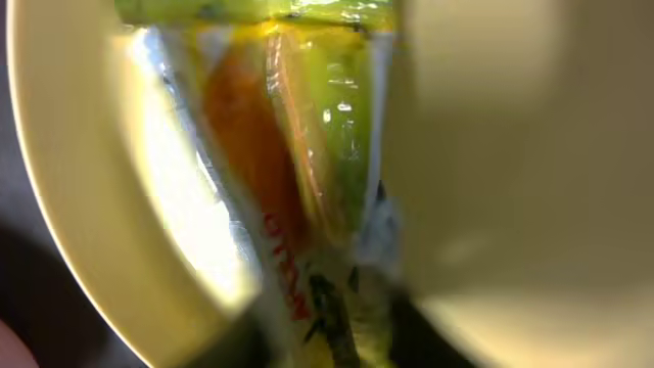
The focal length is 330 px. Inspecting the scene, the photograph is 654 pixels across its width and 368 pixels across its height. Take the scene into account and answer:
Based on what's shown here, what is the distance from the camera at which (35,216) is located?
0.10m

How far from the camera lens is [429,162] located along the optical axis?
82 millimetres

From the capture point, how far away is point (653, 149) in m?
0.08

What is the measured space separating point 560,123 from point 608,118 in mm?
11

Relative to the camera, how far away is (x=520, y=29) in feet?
0.23

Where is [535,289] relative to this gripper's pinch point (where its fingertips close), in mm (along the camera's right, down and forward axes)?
(63, -3, 2)

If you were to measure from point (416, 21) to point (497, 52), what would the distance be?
0.062ft

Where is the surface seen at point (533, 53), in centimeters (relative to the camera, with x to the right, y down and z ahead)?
(4.5, -2.8, 7.1)

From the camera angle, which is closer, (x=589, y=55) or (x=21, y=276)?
(x=589, y=55)

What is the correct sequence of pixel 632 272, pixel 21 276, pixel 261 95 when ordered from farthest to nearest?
1. pixel 21 276
2. pixel 632 272
3. pixel 261 95

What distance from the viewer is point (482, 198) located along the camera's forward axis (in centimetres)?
8.5

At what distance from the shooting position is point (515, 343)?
10.6 centimetres

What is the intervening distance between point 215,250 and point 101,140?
4.2 centimetres

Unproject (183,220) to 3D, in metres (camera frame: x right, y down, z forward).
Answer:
(-0.041, 0.011, 0.095)

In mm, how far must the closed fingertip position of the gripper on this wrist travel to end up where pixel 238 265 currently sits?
28

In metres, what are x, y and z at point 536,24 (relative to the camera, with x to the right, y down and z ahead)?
(0.046, -0.034, 0.071)

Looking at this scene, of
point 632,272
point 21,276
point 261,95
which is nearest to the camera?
point 261,95

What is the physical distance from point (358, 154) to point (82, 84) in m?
0.06

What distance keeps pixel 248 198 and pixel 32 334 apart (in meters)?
0.12

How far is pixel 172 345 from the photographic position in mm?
98

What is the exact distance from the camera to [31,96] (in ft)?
0.23

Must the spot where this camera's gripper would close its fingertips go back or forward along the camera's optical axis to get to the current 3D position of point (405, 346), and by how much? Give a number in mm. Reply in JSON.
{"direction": "back", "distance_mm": 34}

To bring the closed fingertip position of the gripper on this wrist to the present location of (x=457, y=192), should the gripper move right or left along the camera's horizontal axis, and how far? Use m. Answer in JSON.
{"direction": "right", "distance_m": 0.034}

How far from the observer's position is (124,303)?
0.297 ft

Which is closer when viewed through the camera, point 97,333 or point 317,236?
point 317,236

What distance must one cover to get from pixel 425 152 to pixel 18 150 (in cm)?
11.3

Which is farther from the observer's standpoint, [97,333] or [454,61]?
[97,333]
